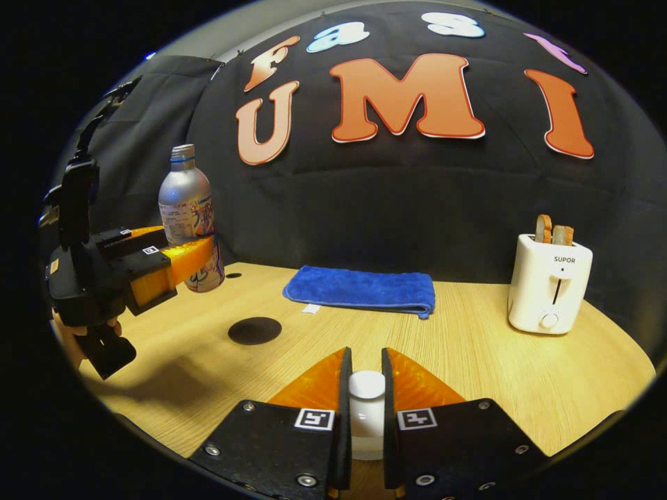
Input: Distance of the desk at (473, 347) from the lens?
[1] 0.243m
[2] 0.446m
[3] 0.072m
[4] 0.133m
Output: [1] 0.243m
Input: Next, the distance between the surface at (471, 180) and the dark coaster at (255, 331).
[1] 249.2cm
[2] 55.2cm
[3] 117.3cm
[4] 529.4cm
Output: [2] 55.2cm
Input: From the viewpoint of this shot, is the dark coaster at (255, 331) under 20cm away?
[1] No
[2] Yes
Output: [1] No
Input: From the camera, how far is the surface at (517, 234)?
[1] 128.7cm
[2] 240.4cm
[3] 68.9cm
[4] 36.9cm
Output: [4] 36.9cm
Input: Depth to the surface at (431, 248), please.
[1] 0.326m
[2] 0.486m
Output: [2] 0.486m
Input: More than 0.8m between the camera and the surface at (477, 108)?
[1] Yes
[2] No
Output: [2] No
